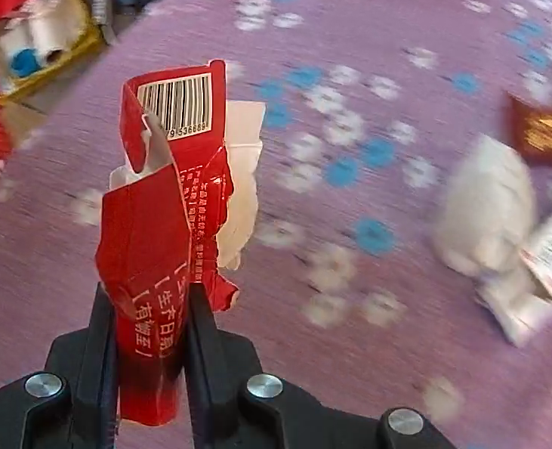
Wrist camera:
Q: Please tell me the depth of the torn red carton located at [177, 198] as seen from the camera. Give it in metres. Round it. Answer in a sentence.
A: I'd say 0.10m.
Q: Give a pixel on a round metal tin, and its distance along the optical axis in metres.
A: The camera can't see the round metal tin from here.
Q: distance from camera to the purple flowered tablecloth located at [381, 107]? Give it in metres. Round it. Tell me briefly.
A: Estimated at 0.30m.
